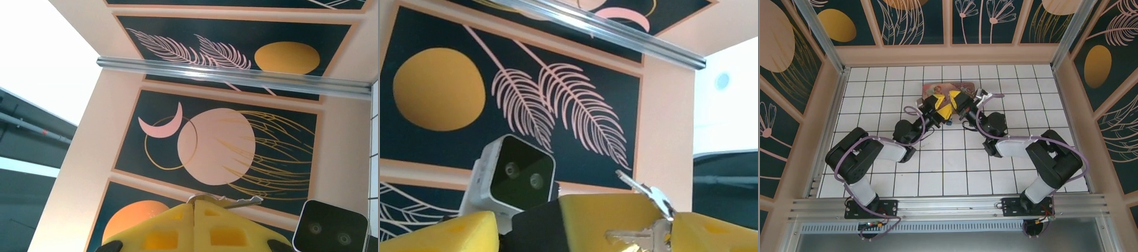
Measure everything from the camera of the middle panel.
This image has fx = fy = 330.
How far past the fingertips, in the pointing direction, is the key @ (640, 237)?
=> 0.4 in more.
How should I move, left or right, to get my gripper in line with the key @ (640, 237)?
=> Easy: right.
